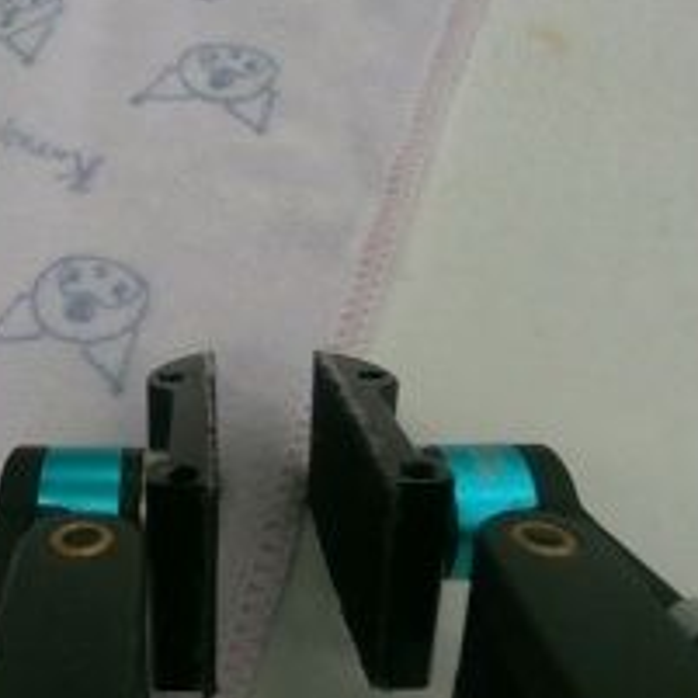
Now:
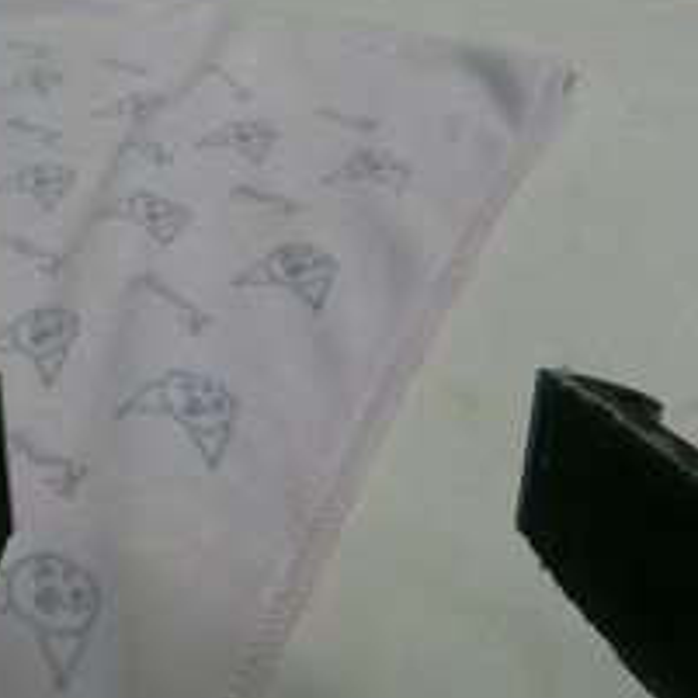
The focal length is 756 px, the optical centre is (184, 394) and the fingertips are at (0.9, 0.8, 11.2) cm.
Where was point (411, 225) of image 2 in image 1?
out of view
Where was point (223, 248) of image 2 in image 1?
out of view
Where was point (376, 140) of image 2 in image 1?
out of view
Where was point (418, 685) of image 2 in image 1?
[549, 343]
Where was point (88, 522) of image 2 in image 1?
[118, 214]
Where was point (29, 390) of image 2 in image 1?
[6, 75]
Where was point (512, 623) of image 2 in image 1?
[647, 267]
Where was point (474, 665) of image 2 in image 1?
[609, 315]
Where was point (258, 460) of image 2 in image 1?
[315, 117]
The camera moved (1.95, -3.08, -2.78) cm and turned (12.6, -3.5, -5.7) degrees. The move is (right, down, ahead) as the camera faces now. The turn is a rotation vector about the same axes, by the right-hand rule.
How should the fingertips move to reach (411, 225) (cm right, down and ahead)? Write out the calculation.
Same point in image 1: out of view, so can't triangulate
Depth ~ 23.6 cm
Right of the camera = (x - centre x) * depth / focal length = (411 - 184) * 23.6 / 756 = 7.1 cm
Down from the camera = (y - centre y) * depth / focal length = (225 - 394) * 23.6 / 756 = -5.3 cm
From the fingertips = (right, down, depth) - fingertips = (7.1, -5.3, 23.6) - (0.9, 0.8, 11.2) = (6.2, -6.1, 12.4) cm
Would closing now pinch that exact spot? no
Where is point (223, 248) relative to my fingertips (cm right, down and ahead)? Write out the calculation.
Same point in image 1: out of view, so can't triangulate
Depth ~ 23.3 cm
Right of the camera = (x - centre x) * depth / focal length = (223 - 184) * 23.3 / 756 = 1.2 cm
Down from the camera = (y - centre y) * depth / focal length = (248 - 394) * 23.3 / 756 = -4.5 cm
From the fingertips = (right, down, depth) - fingertips = (1.2, -4.5, 23.3) - (0.9, 0.8, 11.2) = (0.3, -5.3, 12.1) cm
Would closing now pinch that exact spot? no
